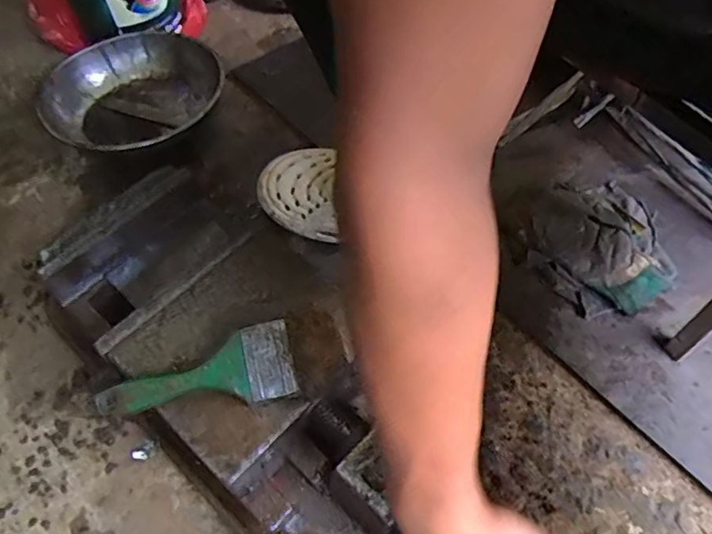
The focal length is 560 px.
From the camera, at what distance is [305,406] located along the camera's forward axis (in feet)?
1.428

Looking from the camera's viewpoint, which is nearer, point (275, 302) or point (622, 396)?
point (275, 302)

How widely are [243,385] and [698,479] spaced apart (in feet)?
1.355

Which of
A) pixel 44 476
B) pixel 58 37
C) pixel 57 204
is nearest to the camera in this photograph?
pixel 44 476

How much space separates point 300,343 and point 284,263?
0.117 meters

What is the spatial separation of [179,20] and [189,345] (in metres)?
0.702

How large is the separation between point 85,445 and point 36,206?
1.252 feet

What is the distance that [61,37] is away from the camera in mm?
1010

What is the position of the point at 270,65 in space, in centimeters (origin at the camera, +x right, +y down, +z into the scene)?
(-14.3, -33.5, 92.4)

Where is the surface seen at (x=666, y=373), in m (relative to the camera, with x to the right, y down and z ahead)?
(0.308, 0.106, 0.552)

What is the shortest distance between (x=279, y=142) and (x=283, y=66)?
197 mm

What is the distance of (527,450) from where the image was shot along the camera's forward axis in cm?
52.4

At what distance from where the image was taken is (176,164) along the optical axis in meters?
0.829

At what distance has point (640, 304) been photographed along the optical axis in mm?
590

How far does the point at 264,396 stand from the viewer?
0.424 metres

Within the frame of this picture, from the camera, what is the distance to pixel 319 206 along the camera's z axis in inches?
25.00

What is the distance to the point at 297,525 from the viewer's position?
1.474ft

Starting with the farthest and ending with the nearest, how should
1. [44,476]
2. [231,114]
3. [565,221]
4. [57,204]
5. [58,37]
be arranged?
[58,37] > [231,114] > [57,204] > [565,221] > [44,476]

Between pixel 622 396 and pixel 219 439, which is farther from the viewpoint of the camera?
pixel 622 396

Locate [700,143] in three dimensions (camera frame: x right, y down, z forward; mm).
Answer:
(423, -152, 682)

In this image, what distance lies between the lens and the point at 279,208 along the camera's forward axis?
656 millimetres

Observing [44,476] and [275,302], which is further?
[44,476]

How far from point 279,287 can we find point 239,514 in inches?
7.66
